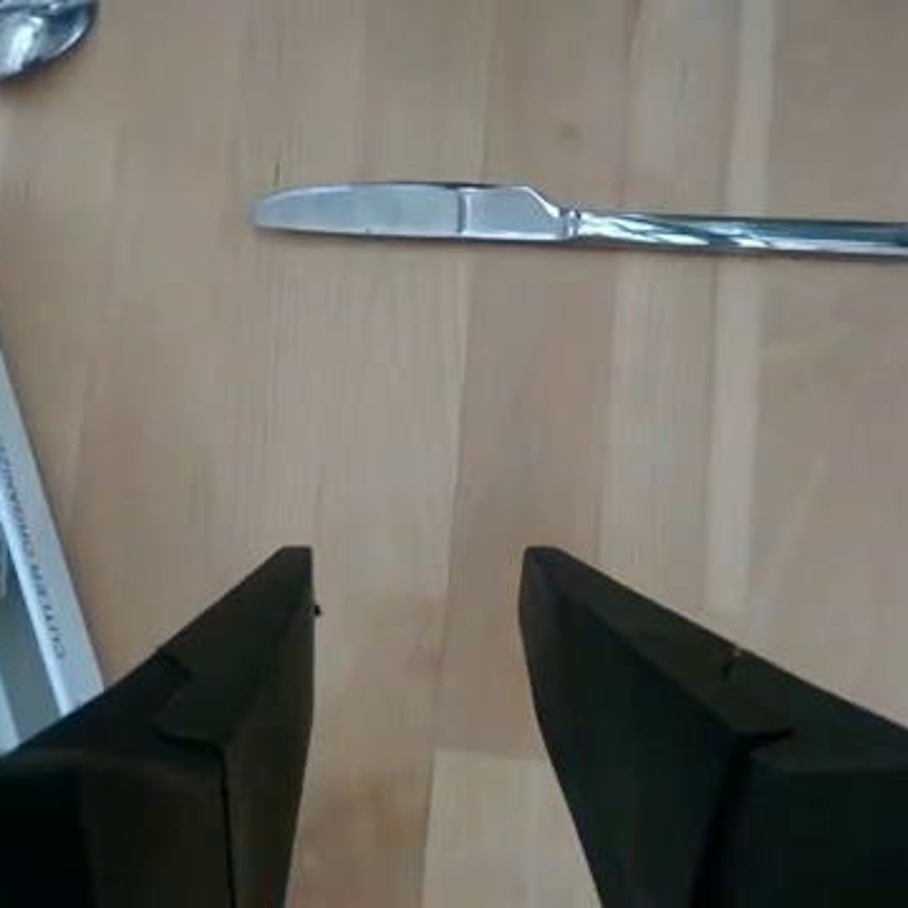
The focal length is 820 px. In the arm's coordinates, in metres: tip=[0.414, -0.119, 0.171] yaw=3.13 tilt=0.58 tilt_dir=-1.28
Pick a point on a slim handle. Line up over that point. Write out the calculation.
Slim handle: pixel (674, 230)
Where the gripper would land: (476, 604)
Gap right in the image ~ 0.070 m
Gap up in the image ~ 0.125 m
Image right, in the arm's axes = (cos(yaw), sin(yaw)) = (cos(3.13), sin(3.13)) = (-1.000, 0.012)
Image up, in the arm's axes = (-sin(yaw), cos(yaw)) = (-0.012, -1.000)
Move = gap right * image right + gap up * image up = 0.070 * (-1.000, 0.012) + 0.125 * (-0.012, -1.000) = (-0.072, -0.124) m
Target = tip + move = (0.414, -0.119) + (-0.072, -0.124) = (0.342, -0.243) m
Length of the move = sqrt((-0.072)**2 + (-0.124)**2) = 0.143 m
Lined up already (within 0.02 m)? 0.143 >= 0.02, so no
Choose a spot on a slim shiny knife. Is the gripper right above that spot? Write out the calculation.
Slim shiny knife: pixel (354, 210)
Where the gripper would land: (476, 604)
Gap right in the image ~ -0.041 m
Gap up in the image ~ 0.142 m
Image right, in the arm's axes = (cos(yaw), sin(yaw)) = (cos(3.13), sin(3.13)) = (-1.000, 0.012)
Image up, in the arm's axes = (-sin(yaw), cos(yaw)) = (-0.012, -1.000)
Move = gap right * image right + gap up * image up = -0.041 * (-1.000, 0.012) + 0.142 * (-0.012, -1.000) = (0.039, -0.142) m
Target = tip + move = (0.414, -0.119) + (0.039, -0.142) = (0.453, -0.261) m
Length of the move = sqrt(0.039**2 + (-0.142)**2) = 0.147 m
Lined up (within 0.02 m)? 0.147 >= 0.02, so no
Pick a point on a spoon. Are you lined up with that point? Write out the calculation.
Spoon: pixel (11, 41)
Where the gripper would land: (476, 604)
Gap right in the image ~ -0.177 m
Gap up in the image ~ 0.220 m
Image right, in the arm's axes = (cos(yaw), sin(yaw)) = (cos(3.13), sin(3.13)) = (-1.000, 0.012)
Image up, in the arm's axes = (-sin(yaw), cos(yaw)) = (-0.012, -1.000)
Move = gap right * image right + gap up * image up = -0.177 * (-1.000, 0.012) + 0.220 * (-0.012, -1.000) = (0.174, -0.222) m
Target = tip + move = (0.414, -0.119) + (0.174, -0.222) = (0.588, -0.341) m
Length of the move = sqrt(0.174**2 + (-0.222)**2) = 0.282 m
Lined up (within 0.02 m)? 0.282 >= 0.02, so no
